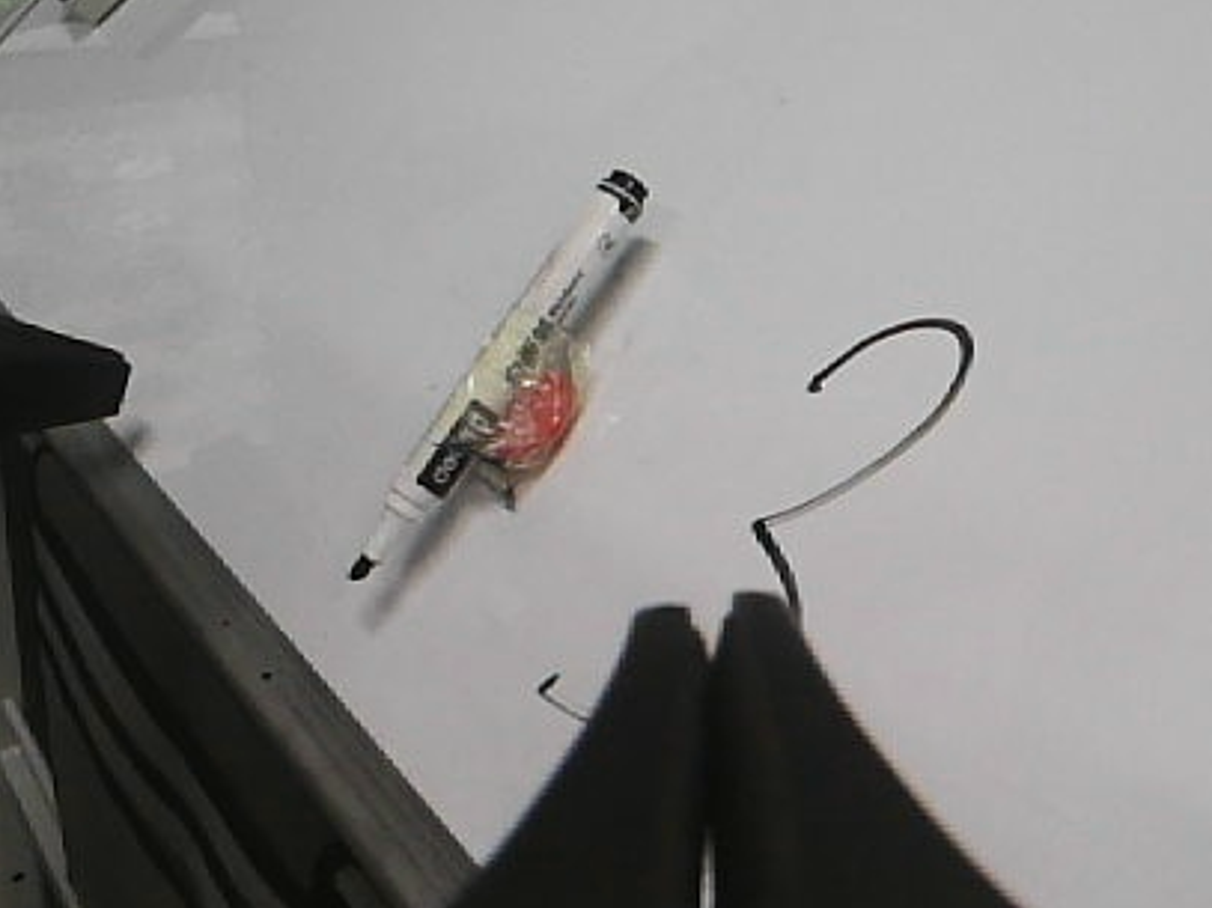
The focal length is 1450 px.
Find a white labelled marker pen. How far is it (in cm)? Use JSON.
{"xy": [579, 263], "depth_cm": 41.7}
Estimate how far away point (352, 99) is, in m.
0.61
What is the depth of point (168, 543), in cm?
49.5
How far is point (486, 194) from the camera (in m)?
0.51
